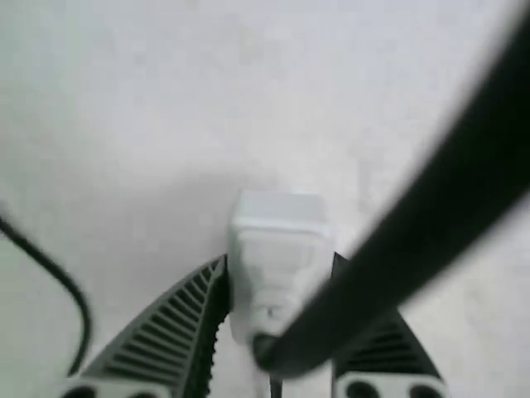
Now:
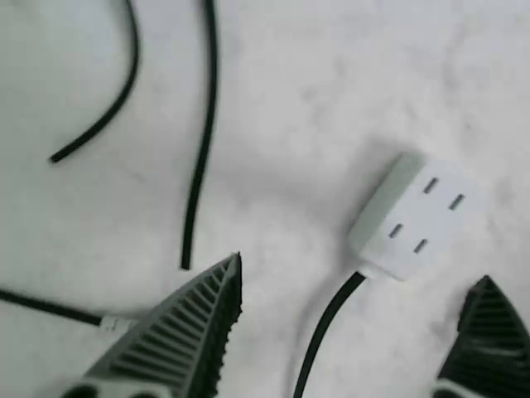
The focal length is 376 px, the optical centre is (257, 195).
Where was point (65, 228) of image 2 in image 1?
out of view
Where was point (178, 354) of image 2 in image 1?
on the gripper
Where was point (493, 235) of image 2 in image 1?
[487, 341]
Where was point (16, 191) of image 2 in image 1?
out of view
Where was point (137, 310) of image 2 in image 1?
out of view
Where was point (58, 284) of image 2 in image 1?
out of view
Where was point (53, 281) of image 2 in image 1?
out of view
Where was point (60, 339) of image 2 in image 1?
out of view
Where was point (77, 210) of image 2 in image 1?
out of view
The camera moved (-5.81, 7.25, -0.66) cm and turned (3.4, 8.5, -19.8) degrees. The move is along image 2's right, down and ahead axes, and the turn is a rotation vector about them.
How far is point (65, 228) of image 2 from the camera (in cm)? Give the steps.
In image 1: out of view, so can't triangulate
Depth by eye ≈ 16.1 cm
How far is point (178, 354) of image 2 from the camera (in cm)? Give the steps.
In image 1: it moves with the camera, so can't triangulate
Depth by eye ≈ 8.6 cm
